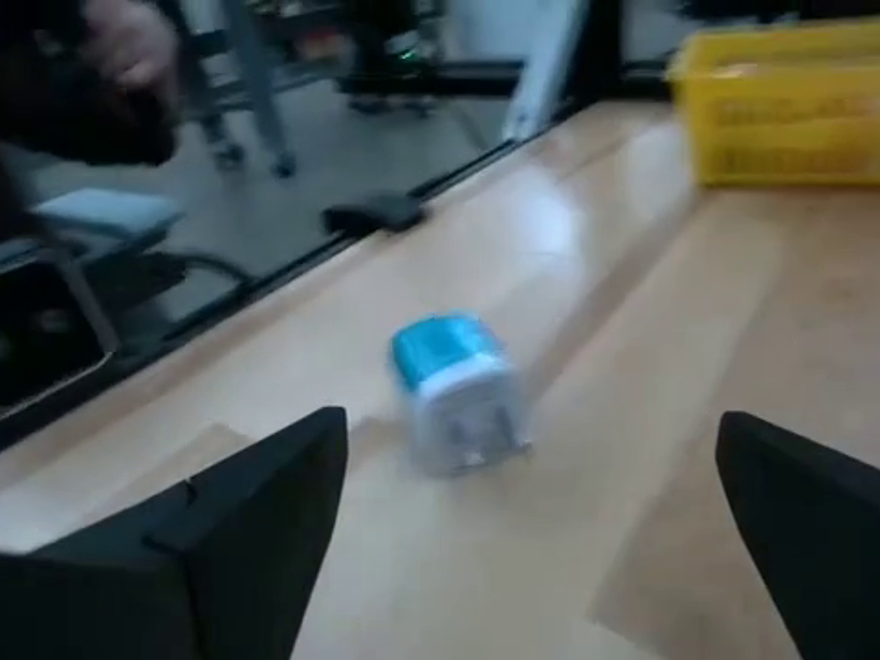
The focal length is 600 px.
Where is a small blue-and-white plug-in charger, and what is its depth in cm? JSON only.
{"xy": [455, 373], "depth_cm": 14.8}
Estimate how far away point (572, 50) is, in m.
0.460
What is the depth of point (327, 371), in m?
0.210
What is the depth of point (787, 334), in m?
0.195
